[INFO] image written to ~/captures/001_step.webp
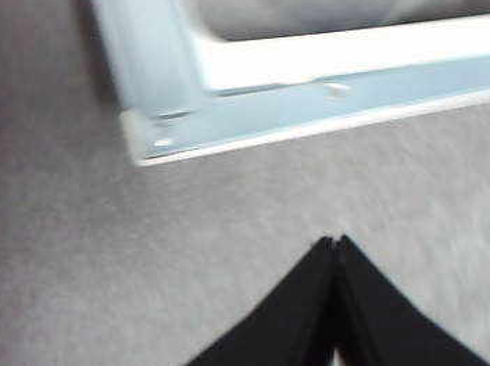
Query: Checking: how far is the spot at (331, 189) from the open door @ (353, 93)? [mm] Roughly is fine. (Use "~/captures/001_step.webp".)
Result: ~58 mm
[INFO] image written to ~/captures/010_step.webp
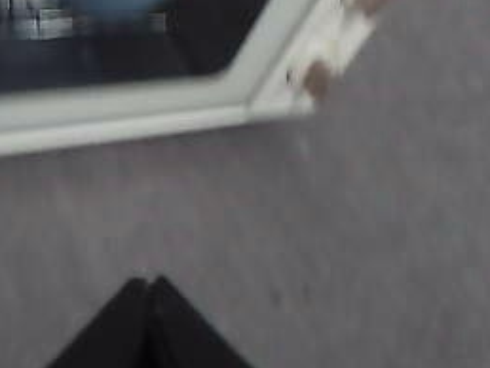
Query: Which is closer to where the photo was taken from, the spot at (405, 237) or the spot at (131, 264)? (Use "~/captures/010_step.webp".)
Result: the spot at (131, 264)
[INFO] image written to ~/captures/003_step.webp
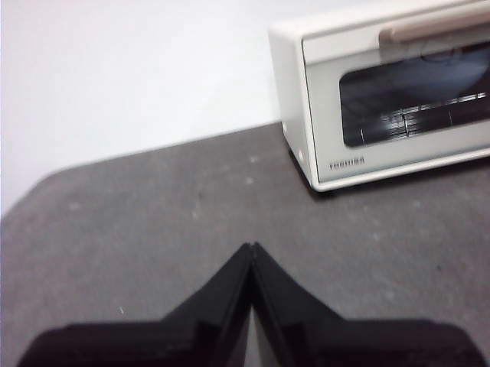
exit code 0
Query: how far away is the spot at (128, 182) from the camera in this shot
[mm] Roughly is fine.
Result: ~606 mm
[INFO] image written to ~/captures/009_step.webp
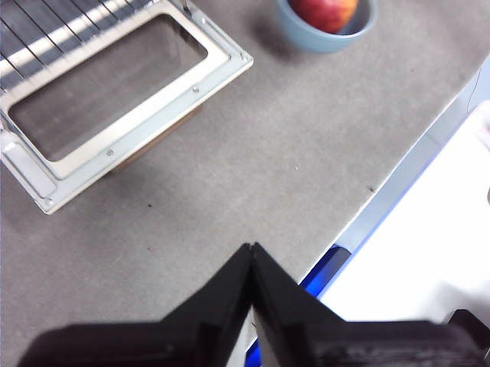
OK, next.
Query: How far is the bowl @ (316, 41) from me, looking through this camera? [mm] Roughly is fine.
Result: ~423 mm
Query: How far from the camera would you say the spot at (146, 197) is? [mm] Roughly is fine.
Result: ~406 mm
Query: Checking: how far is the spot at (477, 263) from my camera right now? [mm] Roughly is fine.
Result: ~428 mm
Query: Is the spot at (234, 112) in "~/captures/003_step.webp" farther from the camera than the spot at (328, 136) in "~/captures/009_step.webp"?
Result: yes
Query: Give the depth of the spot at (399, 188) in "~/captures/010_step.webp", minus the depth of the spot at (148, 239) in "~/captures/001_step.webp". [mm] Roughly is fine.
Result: 401 mm
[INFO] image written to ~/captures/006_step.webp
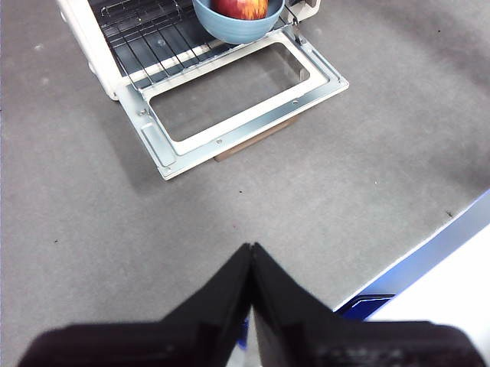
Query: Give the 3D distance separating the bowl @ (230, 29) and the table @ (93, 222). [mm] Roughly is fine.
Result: ~304 mm
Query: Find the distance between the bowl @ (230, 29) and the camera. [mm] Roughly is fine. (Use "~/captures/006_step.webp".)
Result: ~447 mm
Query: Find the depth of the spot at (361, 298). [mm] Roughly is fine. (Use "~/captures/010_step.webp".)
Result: ~576 mm
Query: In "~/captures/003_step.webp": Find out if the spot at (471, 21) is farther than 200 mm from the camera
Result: yes
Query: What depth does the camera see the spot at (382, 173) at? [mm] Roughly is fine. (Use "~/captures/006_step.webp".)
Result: ~480 mm
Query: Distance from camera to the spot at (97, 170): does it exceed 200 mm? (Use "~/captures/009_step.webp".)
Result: yes
